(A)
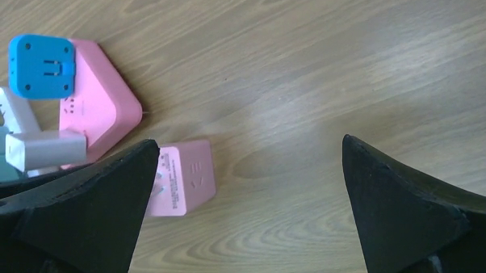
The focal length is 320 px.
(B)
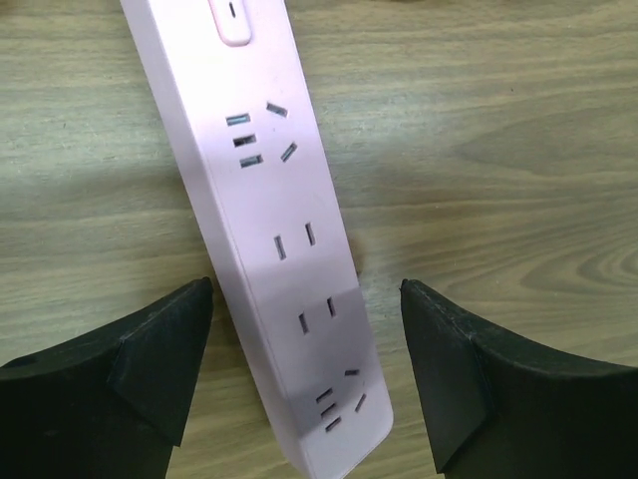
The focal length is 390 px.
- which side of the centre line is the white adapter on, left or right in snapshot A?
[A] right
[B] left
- B
